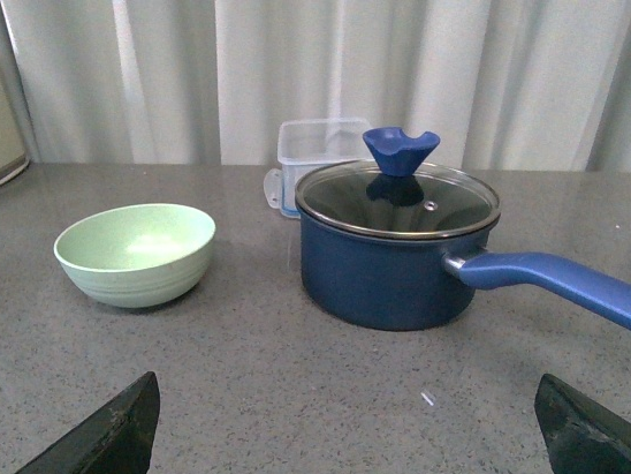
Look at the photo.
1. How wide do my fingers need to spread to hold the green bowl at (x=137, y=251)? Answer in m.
0.116 metres.
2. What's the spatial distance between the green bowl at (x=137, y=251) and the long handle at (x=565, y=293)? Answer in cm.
36.6 centimetres.
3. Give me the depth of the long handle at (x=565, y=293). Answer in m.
0.257 metres.
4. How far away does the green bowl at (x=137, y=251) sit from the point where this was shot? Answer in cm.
44.9 centimetres.
